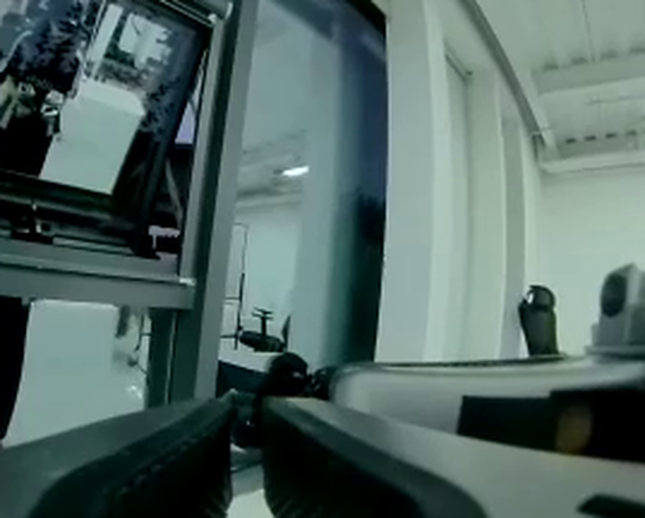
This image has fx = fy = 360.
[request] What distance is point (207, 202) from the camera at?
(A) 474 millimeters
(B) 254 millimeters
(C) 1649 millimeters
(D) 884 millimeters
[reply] D
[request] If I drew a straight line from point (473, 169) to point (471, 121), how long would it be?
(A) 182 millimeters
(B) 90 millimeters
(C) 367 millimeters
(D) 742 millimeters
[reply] C
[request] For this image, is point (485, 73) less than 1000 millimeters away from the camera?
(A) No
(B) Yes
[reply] A
